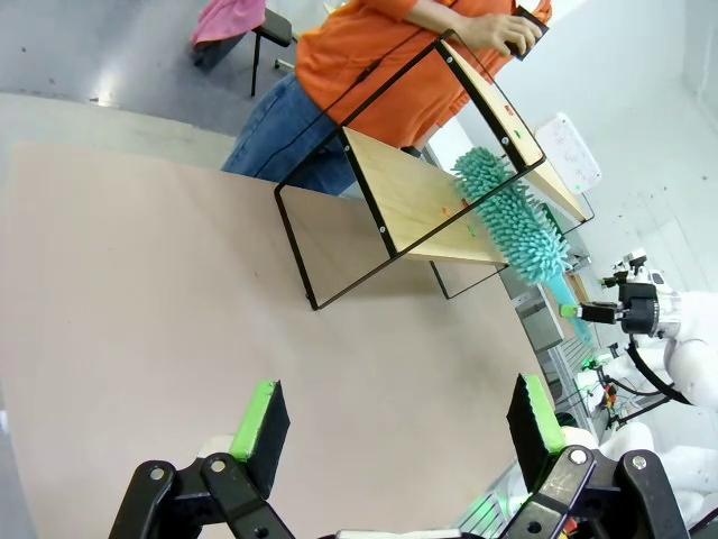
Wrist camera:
Input: If I'm looking through this camera, how far away is the shelf at pixel <394, 191>?
Output: 57.8 cm
Input: I need to know which of point <585, 491> and point <18, 362> is farther from the camera.
Output: point <18, 362>
Input: Distance of point <159, 224> from camera < 60 cm? Answer yes or no.
Output: yes
Input: What distance is point <601, 69> from the camera at?
Output: 246.9 cm
Input: does point <482, 294> exceed 63 cm in distance from the camera
Answer yes or no.
Output: yes
